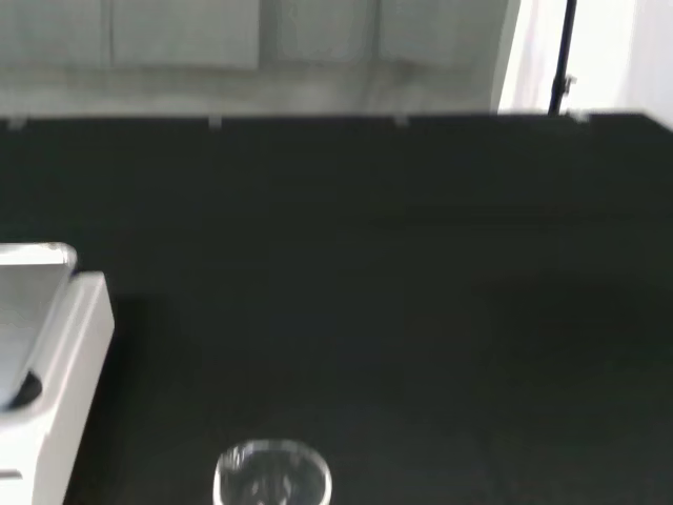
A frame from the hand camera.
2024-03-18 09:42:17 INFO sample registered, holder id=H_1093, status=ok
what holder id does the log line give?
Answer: the holder id is H_1093.
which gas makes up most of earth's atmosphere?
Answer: nitrogen makes up most of it, at about 78 percent.
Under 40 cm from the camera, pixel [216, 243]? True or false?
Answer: False.
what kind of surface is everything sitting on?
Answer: it's all on a wide, plain black tabletop.
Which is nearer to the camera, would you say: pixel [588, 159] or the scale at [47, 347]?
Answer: The scale at [47, 347].
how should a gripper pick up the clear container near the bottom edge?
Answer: grip it gently around its sides and keep it level, since it could be breakable.
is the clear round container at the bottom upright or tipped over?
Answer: it looks upright, with its open rim facing up.
